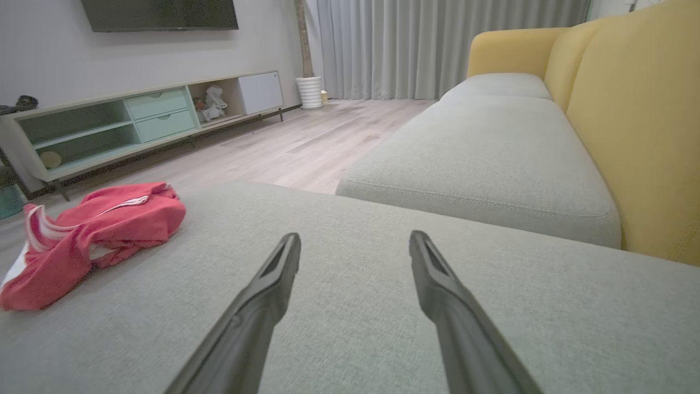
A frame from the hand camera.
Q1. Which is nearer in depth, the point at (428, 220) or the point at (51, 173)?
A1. point at (428, 220)

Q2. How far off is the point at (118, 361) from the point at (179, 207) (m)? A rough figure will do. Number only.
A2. 0.22

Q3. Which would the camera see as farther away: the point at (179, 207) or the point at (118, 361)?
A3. point at (179, 207)

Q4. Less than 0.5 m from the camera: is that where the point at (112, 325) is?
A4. yes

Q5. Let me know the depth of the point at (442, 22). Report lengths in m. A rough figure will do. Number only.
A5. 3.05

